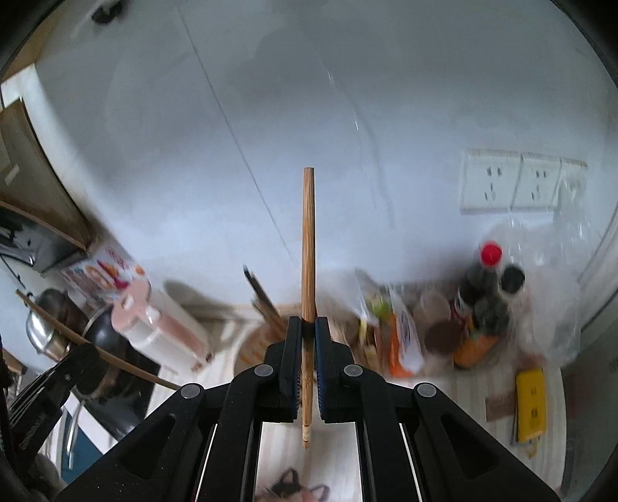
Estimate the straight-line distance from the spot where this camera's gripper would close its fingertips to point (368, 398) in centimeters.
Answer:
7.2

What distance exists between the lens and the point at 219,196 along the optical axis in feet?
1.005

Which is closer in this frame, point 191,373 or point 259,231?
point 259,231

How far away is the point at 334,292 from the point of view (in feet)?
1.202

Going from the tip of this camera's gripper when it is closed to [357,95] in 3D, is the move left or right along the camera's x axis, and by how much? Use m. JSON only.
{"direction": "right", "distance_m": 0.045}

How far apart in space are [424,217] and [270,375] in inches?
11.77

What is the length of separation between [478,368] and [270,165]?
1.598 ft

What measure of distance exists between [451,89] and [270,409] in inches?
11.30

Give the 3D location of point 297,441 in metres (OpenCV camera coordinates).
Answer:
(-0.024, 0.326, 0.347)

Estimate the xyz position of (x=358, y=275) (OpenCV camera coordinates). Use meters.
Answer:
(0.078, 0.022, 0.387)

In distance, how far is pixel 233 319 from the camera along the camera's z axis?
0.568m

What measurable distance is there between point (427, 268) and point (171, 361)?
0.549m

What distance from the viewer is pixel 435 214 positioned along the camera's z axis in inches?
11.34

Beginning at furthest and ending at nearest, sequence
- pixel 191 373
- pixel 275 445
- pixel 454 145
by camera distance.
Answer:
pixel 191 373 → pixel 275 445 → pixel 454 145

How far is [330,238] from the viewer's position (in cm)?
34.8

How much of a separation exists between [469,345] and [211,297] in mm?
533

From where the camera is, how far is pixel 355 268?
39.2cm

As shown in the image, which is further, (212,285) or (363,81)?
(212,285)

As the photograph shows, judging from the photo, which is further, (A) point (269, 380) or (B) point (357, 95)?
(B) point (357, 95)

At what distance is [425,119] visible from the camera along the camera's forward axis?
0.197 m

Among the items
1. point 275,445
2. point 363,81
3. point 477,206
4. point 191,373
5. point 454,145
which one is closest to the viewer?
point 363,81

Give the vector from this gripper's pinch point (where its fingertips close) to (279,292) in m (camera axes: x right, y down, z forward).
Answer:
(-0.064, 0.023, 0.342)

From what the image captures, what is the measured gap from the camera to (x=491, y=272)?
0.874 ft

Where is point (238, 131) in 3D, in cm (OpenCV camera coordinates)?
(-8.2, -14.8, 23.3)

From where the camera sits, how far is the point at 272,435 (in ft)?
1.189

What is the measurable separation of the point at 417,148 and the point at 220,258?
0.358 metres

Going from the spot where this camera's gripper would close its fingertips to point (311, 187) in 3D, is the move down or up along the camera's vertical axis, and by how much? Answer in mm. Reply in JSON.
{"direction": "up", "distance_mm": 77}
